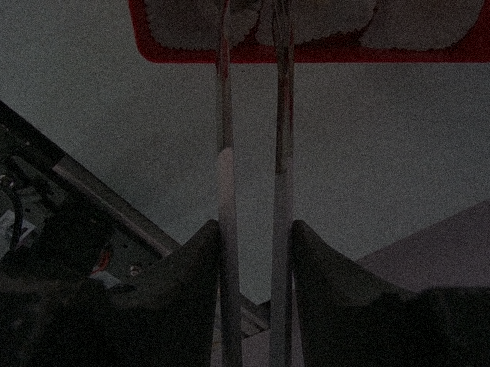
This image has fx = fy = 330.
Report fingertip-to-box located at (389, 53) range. approx. 17.8 cm
